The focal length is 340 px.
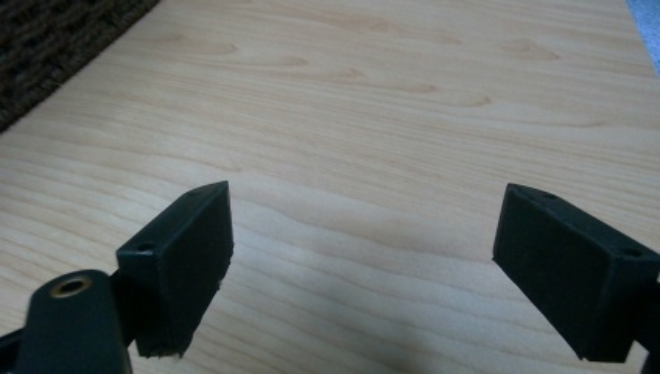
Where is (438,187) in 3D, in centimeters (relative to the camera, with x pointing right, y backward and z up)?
(5.3, -16.6, -0.1)

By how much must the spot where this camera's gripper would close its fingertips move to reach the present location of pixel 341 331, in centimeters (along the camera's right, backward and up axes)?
(-0.4, -1.5, -4.8)

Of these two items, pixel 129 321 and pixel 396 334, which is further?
pixel 396 334

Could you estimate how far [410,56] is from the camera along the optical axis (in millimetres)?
227

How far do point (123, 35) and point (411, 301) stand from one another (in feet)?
0.83

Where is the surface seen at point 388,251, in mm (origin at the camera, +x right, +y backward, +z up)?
(26, -147, -28)

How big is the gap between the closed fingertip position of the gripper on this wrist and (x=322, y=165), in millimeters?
63

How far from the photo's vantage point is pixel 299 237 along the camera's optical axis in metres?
0.15

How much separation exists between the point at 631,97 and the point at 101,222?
0.994ft

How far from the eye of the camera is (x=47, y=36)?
18.7cm

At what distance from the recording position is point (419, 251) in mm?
147

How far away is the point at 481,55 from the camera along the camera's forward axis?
231 mm

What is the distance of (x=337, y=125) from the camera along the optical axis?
188mm

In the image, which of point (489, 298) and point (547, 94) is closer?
point (489, 298)

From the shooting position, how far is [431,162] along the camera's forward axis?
0.573ft

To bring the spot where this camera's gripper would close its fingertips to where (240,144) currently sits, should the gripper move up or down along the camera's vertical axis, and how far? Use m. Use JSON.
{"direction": "up", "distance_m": 0.029}

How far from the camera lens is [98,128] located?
0.18 m

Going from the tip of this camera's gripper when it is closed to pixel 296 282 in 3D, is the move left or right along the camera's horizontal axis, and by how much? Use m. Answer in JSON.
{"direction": "left", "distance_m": 0.022}

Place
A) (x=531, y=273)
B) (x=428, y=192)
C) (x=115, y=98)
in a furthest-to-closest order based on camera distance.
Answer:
(x=115, y=98) > (x=428, y=192) > (x=531, y=273)

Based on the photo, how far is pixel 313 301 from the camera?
13.4 cm

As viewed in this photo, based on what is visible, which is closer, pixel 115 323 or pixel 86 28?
pixel 115 323

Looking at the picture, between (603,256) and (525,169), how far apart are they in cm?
12.3

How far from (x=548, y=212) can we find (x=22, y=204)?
20.6 centimetres

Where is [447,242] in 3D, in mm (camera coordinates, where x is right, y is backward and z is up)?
(52, -150, -25)

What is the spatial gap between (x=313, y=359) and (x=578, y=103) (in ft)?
0.69

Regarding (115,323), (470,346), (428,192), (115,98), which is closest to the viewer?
(115,323)
